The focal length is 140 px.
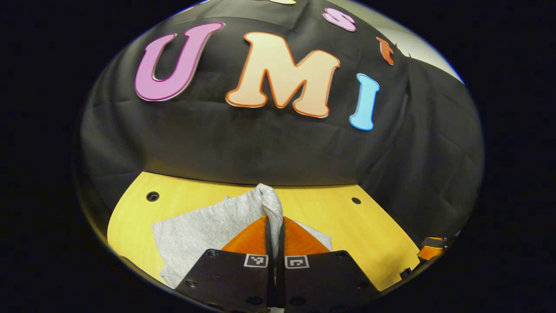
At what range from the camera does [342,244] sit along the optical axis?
318mm

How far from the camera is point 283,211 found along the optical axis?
1.390 feet

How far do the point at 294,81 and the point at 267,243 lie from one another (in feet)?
1.384

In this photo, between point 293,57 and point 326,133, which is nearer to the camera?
point 293,57

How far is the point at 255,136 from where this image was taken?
1.365 feet

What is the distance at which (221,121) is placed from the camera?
358 mm

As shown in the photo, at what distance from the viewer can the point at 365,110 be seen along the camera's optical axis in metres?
0.431

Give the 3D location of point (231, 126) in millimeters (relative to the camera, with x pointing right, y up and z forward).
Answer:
(-134, 106, 375)

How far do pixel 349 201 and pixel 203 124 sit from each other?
0.651 meters

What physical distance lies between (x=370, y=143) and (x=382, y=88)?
298mm

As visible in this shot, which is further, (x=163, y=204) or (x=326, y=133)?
(x=326, y=133)

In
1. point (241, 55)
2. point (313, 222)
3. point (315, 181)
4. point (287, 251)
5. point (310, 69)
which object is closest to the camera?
point (287, 251)

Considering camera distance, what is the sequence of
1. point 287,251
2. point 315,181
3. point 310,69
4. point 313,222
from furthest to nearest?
1. point 315,181
2. point 313,222
3. point 310,69
4. point 287,251

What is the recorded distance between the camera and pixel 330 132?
458 mm

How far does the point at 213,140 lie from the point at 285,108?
0.788ft

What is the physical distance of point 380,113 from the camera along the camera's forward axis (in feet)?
1.466

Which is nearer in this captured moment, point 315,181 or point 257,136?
point 257,136

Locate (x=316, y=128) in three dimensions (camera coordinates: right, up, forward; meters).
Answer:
(0.128, 0.115, 0.445)

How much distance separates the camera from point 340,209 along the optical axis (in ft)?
1.559

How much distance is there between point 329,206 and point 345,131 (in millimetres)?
327

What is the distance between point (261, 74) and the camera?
0.313 m

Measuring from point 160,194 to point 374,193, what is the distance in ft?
3.214

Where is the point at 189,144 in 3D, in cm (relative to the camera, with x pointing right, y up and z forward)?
(-27.3, 5.0, 36.7)
